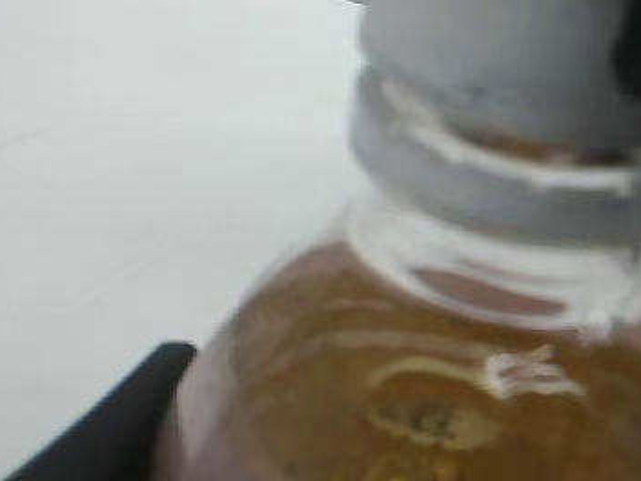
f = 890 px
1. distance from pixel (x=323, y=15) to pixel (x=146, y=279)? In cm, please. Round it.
about 33 centimeters
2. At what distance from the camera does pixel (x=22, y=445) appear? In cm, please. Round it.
about 30 centimeters
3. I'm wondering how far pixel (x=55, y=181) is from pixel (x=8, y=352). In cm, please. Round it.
about 12 centimeters
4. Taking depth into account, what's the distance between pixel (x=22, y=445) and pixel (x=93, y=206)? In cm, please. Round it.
about 14 centimeters
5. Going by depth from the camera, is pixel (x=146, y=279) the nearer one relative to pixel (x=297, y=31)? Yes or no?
yes
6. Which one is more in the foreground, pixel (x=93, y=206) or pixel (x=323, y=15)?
pixel (x=93, y=206)
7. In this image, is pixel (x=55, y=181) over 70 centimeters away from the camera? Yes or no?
no
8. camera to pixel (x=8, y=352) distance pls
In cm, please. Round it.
about 33 centimeters
